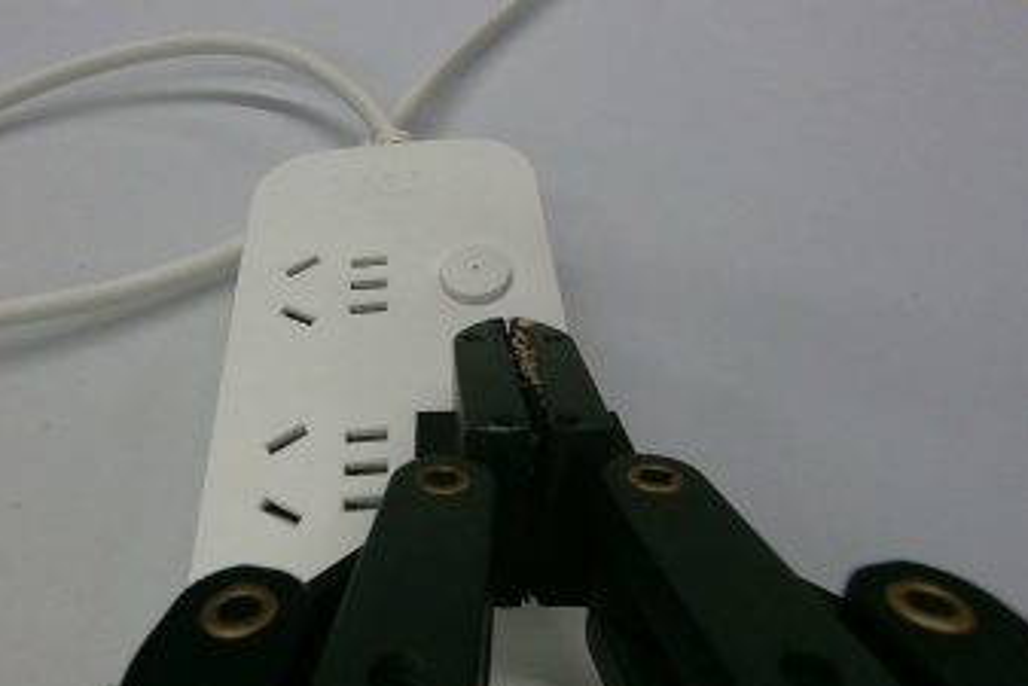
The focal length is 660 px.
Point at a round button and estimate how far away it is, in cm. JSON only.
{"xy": [474, 269], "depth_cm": 12.8}
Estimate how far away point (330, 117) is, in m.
0.216
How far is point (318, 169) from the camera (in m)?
0.152
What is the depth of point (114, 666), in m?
0.120
